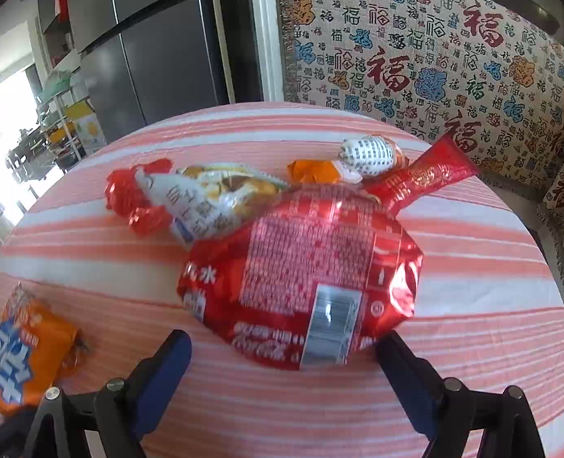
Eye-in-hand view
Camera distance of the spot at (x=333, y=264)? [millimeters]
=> Estimated at 98 mm.
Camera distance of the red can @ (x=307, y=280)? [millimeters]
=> Estimated at 97 mm.
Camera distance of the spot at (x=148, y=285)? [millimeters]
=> Estimated at 139 mm.
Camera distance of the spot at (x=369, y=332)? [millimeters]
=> Estimated at 93 mm.
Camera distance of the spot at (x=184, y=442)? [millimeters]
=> Estimated at 76 mm.
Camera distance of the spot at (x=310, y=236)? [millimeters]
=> Estimated at 102 mm.
